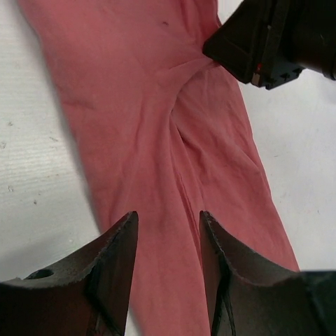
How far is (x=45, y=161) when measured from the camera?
207 millimetres

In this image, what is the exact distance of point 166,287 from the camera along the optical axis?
0.241m

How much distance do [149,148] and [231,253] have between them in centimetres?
17.0

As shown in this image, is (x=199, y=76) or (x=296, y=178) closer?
(x=199, y=76)

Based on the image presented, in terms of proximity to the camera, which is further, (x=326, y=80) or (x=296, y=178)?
(x=326, y=80)

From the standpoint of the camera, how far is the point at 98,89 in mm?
229

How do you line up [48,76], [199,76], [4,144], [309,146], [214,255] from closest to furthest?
1. [214,255]
2. [4,144]
3. [48,76]
4. [199,76]
5. [309,146]

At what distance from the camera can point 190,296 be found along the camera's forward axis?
24.9cm

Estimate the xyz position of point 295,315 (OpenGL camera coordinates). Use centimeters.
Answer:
(1.7, -2.0, -3.5)

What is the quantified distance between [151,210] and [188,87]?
134 millimetres

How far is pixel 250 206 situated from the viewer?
0.321 meters

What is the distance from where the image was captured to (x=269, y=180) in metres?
0.368

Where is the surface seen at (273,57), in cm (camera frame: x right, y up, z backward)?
(8.0, 8.3, -20.0)

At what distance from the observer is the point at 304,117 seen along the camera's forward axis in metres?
0.451

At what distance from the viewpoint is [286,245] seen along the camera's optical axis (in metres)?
0.355

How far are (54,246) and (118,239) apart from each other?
4.80 inches

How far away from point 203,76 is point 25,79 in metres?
0.175
